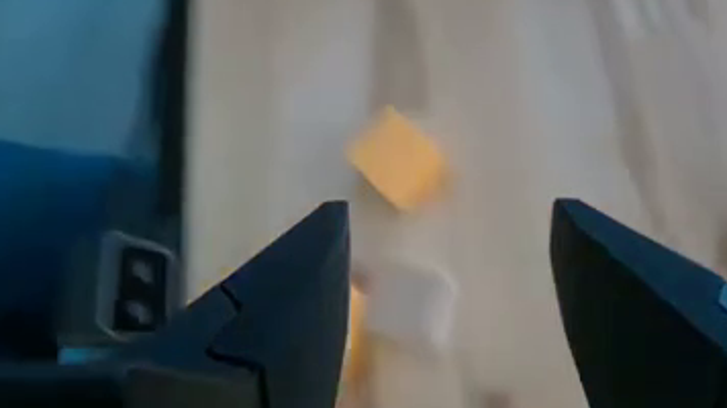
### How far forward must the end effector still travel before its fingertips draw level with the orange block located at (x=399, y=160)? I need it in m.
Roughly 0.164 metres ahead of the tips.

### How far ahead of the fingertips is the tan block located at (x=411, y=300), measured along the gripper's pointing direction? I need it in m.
I'd say 0.121 metres.

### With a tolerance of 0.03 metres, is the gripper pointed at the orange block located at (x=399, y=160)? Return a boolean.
false

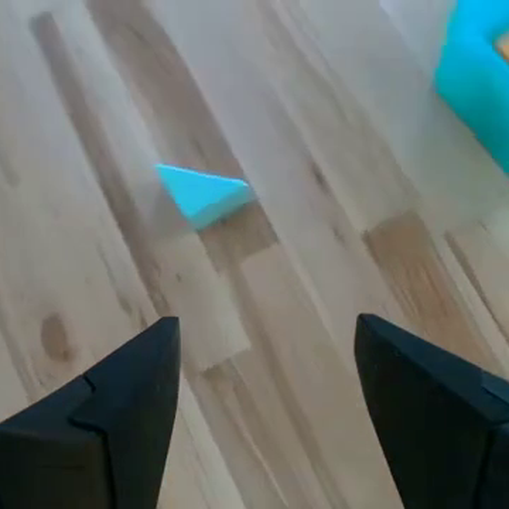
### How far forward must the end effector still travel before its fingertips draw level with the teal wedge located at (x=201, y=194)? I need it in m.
Roughly 0.162 metres ahead of the tips.

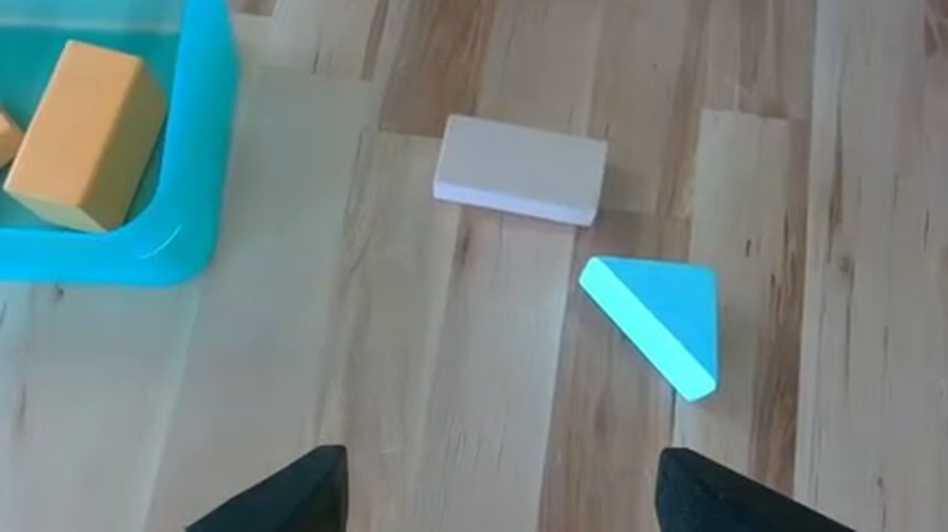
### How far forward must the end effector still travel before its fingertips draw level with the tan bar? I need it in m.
Roughly 0.156 metres ahead of the tips.

